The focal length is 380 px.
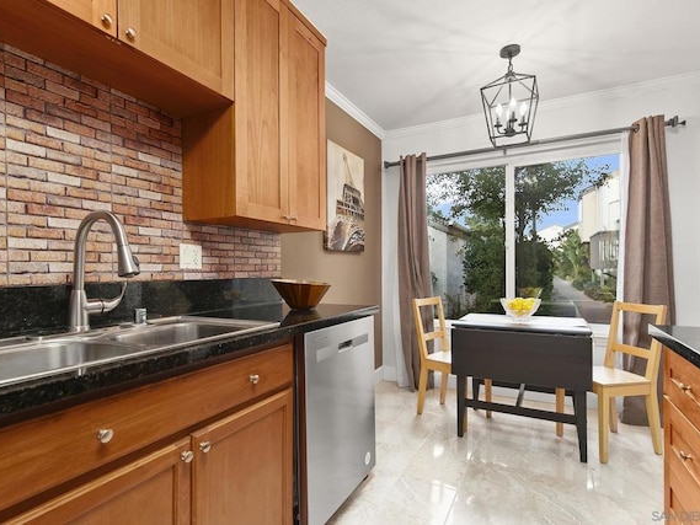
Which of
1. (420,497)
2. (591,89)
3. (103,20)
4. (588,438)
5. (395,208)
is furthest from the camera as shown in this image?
(395,208)

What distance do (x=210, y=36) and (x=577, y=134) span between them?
2.84 meters

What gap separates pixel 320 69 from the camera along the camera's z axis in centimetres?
222

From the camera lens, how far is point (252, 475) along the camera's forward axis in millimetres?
1269

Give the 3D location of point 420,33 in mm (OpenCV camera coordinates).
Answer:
(418, -1363, 2280)

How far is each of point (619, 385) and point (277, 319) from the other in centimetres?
206

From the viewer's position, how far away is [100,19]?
1.14 meters

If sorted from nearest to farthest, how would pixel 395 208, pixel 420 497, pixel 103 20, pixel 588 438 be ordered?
pixel 103 20 < pixel 420 497 < pixel 588 438 < pixel 395 208

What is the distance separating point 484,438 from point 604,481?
686 millimetres

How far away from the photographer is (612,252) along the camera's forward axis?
10.2ft

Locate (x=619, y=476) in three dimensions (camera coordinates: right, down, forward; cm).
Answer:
(144, 115, 203)

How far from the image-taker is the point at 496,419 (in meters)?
2.80

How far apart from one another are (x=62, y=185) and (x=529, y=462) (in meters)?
2.62

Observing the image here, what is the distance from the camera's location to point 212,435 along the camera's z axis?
1.12 m

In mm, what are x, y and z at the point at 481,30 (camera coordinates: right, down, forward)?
(773, -1366, 2242)

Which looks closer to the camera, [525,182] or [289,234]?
[289,234]

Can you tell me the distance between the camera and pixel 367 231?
11.9 feet

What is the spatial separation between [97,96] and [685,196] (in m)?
3.67

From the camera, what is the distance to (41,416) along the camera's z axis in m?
0.74

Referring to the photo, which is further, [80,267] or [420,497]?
[420,497]

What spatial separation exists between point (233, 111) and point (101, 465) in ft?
4.44

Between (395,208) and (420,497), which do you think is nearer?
(420,497)

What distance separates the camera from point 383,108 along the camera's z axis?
3358 millimetres
